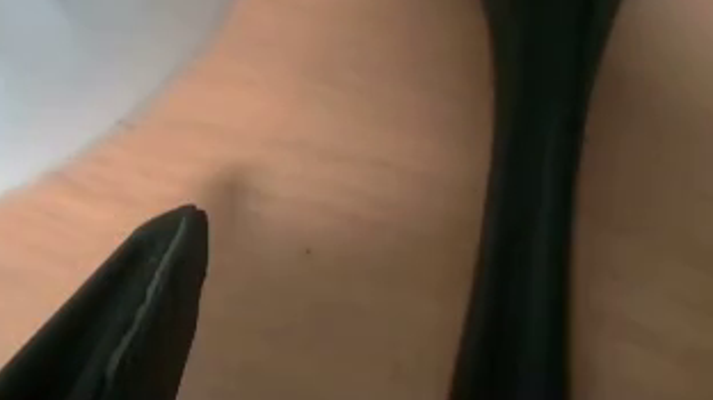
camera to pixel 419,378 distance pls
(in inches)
5.6
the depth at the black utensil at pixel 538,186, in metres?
0.147
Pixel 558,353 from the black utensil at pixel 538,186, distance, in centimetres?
3.3
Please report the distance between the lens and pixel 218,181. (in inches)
6.3
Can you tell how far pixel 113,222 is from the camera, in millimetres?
162
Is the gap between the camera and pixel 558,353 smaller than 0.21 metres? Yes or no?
yes
